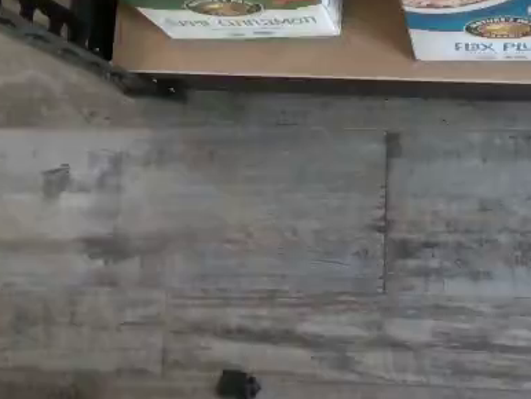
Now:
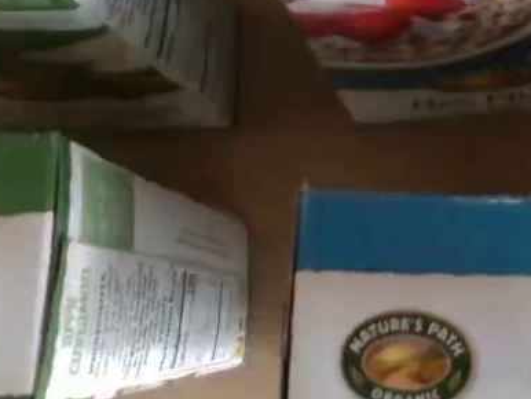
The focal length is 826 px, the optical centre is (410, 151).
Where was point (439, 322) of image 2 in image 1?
out of view
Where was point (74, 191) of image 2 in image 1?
out of view
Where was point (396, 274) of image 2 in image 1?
out of view
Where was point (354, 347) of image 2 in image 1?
out of view
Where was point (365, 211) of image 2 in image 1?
out of view
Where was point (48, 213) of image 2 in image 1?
out of view
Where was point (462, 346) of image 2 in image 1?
out of view
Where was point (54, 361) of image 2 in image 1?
out of view
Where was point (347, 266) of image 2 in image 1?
out of view
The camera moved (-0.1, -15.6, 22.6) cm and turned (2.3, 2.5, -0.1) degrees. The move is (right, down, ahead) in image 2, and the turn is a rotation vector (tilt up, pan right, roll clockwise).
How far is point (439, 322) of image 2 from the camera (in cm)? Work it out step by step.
Match in image 1: out of view, so can't triangulate
Depth by eye ≈ 18.5 cm
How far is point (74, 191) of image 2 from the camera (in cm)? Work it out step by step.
Match in image 1: out of view, so can't triangulate
Depth by eye ≈ 20.4 cm
